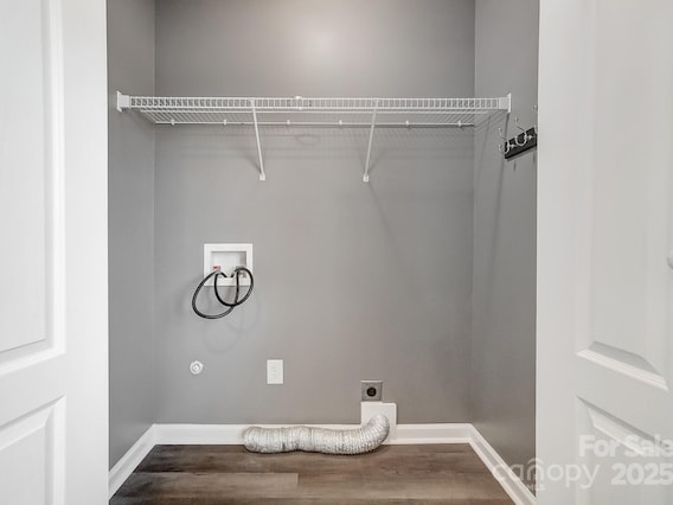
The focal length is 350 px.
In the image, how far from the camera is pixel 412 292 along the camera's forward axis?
77.8 inches

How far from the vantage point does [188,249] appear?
1.90 meters

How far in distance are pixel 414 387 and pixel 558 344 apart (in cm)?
127

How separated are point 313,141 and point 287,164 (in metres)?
0.19

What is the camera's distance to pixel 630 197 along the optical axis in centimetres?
64

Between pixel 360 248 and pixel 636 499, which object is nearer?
pixel 636 499

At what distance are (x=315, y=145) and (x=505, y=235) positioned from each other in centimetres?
107

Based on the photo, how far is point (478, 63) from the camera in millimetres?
1934

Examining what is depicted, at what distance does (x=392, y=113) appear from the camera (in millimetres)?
1906

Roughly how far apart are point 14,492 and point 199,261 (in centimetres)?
134

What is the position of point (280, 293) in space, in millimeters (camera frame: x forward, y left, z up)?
(1937, 318, -228)

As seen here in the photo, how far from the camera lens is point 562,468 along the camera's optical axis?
0.81 meters

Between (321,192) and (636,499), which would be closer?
(636,499)

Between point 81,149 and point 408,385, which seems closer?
point 81,149

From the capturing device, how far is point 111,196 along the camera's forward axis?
1527 millimetres

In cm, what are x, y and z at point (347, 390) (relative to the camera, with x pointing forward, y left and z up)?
(195, -6, -77)

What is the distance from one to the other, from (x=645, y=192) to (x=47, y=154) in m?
1.14

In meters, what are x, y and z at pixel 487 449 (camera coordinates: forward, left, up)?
(1.78, -0.75, -0.98)

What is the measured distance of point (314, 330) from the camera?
1952 millimetres

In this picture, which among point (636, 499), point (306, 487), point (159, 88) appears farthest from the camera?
point (159, 88)

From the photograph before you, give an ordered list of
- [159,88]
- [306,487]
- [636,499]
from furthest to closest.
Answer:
[159,88]
[306,487]
[636,499]

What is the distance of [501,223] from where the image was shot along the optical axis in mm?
1694

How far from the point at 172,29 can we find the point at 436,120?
1533mm
